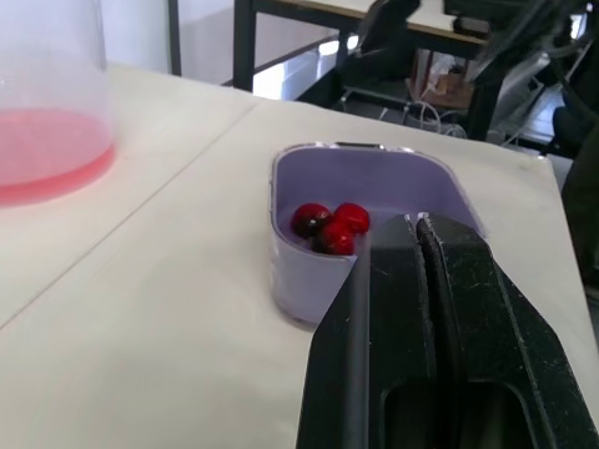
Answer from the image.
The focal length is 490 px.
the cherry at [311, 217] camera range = 38.1 centimetres
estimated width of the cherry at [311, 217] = 3.0 centimetres
